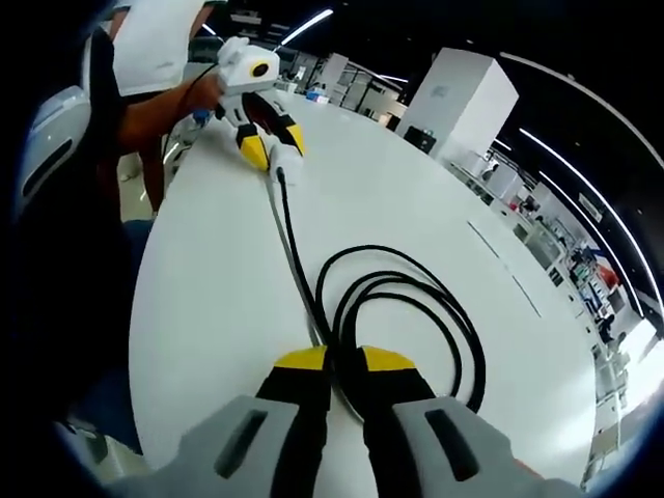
Q1. does point (347, 165) sit further than 40 inches away from the lens
Answer yes or no.
A1. no

Q2. Distance from point (468, 293) to point (347, 165)? [inches]
A2. 12.0 inches

Q3. Give an estimate of the distance between point (508, 143) and point (394, 253). [inches]
A3. 253.4 inches

